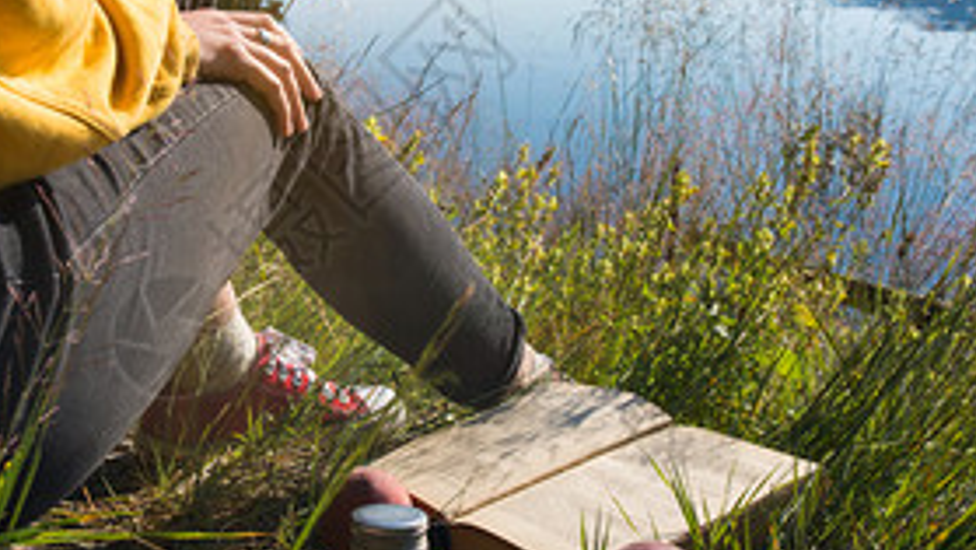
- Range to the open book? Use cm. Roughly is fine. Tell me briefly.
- It's roughly 125 cm from the lens.
